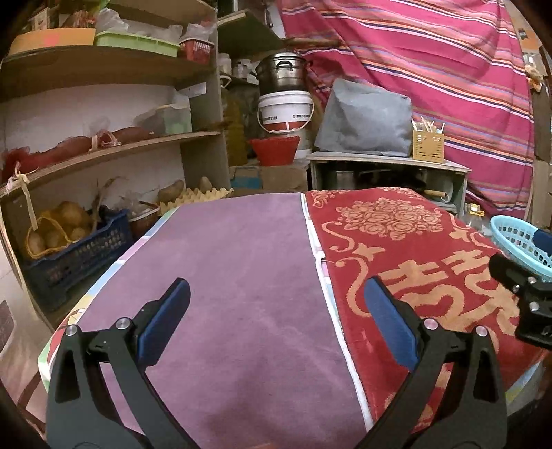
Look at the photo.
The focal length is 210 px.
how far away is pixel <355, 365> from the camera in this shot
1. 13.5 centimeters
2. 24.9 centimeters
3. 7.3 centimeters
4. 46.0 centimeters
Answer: 1
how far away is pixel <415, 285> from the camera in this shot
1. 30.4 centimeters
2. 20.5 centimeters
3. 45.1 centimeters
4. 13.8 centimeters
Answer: 2
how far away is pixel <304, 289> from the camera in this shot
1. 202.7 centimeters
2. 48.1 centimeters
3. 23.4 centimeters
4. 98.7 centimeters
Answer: 3
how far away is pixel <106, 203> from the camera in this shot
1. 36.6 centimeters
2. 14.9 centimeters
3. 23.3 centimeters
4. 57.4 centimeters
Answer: 4
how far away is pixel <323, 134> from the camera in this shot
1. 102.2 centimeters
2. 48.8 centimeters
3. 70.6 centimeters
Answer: 1
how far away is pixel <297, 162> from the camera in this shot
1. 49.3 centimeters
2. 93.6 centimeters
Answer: 2
